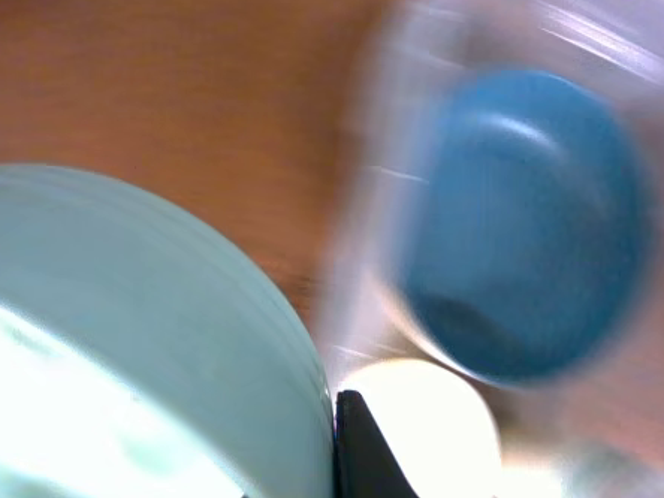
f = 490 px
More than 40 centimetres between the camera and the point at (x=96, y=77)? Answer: No.
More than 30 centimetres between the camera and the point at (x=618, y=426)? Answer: Yes.
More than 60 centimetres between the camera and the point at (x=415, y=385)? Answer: No.
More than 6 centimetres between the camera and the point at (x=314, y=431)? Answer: Yes.
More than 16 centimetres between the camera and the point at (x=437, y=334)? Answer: Yes.
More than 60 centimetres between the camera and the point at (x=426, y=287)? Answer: No.
